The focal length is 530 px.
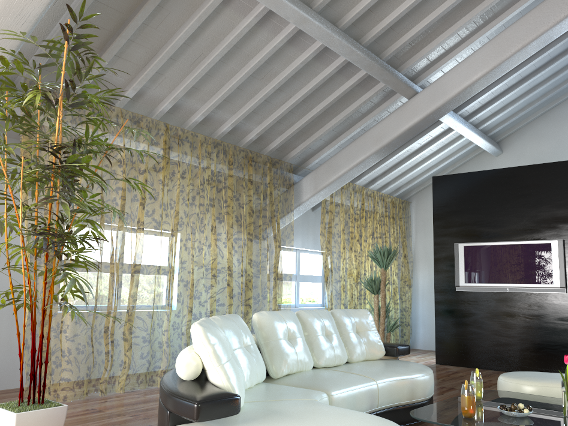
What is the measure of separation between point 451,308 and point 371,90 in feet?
10.3

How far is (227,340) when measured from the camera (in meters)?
2.73

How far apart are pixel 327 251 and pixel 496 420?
15.0 metres

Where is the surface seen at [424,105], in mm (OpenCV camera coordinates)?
(1611, -1231, 6068)

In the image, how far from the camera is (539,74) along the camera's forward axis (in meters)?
7.18

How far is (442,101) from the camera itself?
594 centimetres

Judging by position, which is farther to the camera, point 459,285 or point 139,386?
point 139,386

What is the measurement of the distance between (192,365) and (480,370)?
5332 millimetres

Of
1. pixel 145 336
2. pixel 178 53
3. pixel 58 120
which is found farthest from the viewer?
pixel 145 336

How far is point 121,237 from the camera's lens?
49.7 feet

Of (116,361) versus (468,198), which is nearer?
(468,198)

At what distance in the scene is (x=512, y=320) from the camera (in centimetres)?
670

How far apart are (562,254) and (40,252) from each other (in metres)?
5.78

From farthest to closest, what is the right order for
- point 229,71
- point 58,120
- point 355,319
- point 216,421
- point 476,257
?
point 476,257 → point 229,71 → point 355,319 → point 58,120 → point 216,421

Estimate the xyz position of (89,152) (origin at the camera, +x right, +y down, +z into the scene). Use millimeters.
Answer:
(-1145, -359, 3132)

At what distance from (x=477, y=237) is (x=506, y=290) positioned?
78cm

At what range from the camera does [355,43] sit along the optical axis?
5.23 meters

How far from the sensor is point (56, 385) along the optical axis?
857 cm

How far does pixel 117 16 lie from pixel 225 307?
23.0ft

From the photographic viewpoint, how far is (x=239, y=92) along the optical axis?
5.51 m

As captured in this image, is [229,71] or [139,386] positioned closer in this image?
[229,71]

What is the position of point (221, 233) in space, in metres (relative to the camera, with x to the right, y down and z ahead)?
(-1.26, 0.40, 10.66)

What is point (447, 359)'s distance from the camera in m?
7.15
